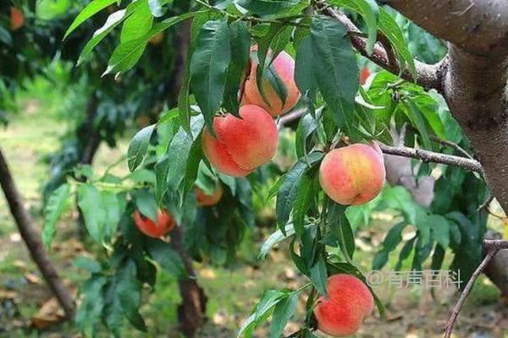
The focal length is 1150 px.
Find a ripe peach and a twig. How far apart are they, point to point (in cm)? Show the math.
Ripe peach: at (241, 141), depth ~ 118.4 cm
Twig: at (433, 157), depth ~ 130.6 cm
Offset across the image ~ 21.6 cm
Depth offset = 130.6 - 118.4 = 12.2 cm
Total distance = sqrt(offset across the image**2 + depth offset**2) = sqrt(21.6**2 + 12.2**2) = 24.8 cm
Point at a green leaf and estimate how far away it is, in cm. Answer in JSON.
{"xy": [334, 69], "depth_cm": 107.3}
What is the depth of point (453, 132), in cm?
180.6
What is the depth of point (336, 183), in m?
1.201
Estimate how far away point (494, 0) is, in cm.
101.2
